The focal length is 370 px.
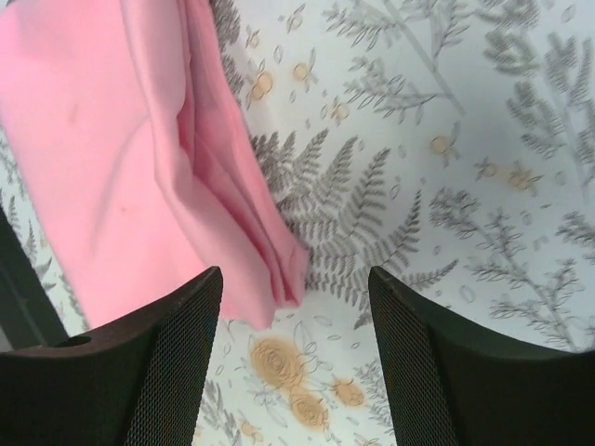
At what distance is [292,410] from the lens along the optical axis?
0.905ft

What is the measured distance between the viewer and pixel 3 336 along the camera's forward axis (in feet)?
1.442

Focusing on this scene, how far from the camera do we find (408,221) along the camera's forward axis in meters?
0.205

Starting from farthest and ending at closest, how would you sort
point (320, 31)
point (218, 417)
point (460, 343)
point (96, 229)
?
point (218, 417) → point (96, 229) → point (320, 31) → point (460, 343)

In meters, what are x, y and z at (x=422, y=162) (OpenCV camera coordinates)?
(0.066, -0.035, 0.194)

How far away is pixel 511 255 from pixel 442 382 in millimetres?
141

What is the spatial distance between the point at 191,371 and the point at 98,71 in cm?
21.5

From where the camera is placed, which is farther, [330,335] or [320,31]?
[330,335]

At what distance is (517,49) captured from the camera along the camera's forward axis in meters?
0.165

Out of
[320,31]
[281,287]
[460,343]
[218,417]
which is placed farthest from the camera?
[218,417]

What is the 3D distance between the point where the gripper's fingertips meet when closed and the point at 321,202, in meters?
0.084

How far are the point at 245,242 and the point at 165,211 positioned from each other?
6.5 cm

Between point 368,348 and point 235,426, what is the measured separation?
0.152 m

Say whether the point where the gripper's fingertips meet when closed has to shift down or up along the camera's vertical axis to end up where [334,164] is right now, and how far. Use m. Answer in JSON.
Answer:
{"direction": "up", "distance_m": 0.056}

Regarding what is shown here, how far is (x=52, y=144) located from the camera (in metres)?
0.257

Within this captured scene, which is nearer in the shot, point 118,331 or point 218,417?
point 118,331

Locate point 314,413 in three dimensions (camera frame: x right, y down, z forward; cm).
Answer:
(1.2, 13.8, 26.7)

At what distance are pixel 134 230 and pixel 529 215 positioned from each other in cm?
24.0

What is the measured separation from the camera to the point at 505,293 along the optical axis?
0.193m

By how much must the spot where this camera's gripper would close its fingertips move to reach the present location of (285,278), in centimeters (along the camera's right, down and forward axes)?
(-0.6, 1.3, 8.2)

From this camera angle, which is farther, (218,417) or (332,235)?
(218,417)

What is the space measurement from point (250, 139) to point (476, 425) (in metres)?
0.202

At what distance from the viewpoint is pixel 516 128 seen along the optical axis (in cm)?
17.3

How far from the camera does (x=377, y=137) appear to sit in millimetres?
201

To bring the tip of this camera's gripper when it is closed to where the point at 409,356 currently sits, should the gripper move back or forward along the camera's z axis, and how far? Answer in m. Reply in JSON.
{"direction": "back", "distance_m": 0.054}

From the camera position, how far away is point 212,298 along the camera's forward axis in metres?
0.132

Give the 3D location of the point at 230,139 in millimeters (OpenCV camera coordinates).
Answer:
(-44, -57, 238)
